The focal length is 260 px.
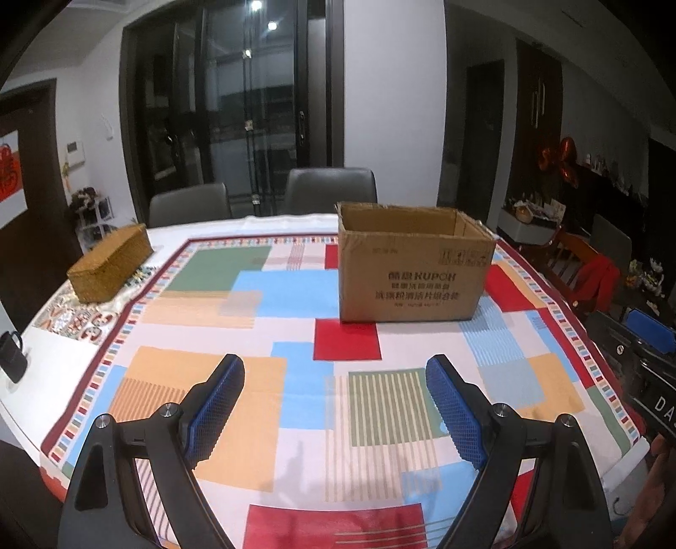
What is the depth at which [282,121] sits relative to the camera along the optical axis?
4.362ft

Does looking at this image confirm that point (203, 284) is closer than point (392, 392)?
No

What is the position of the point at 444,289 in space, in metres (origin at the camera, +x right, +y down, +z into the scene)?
(0.164, 0.003, 0.367)

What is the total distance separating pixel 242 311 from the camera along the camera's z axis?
1.421 ft

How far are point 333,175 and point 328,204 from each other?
4.92 inches

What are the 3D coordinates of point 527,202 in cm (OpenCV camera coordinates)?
(187.3, -82.2, 192.7)

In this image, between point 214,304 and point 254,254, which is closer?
point 214,304

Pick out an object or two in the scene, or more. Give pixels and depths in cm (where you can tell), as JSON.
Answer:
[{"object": "colourful patchwork cloth", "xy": [262, 296], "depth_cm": 47.0}, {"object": "black mug", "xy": [12, 357]}, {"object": "woven wicker box", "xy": [111, 263]}, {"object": "open brown cardboard box", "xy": [416, 277], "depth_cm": 35.6}]

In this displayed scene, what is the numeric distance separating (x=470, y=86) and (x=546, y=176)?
64.17 inches

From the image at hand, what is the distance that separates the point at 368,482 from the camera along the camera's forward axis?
213 millimetres

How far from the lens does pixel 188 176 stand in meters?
1.527

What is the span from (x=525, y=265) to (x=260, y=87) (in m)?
1.627

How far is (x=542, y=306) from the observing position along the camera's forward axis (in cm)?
42.7

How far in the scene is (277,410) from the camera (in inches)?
11.23

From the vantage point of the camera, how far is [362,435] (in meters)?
0.260

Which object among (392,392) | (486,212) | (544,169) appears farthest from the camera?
(486,212)

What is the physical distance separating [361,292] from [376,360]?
0.327 ft

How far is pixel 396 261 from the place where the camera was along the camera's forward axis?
344 millimetres
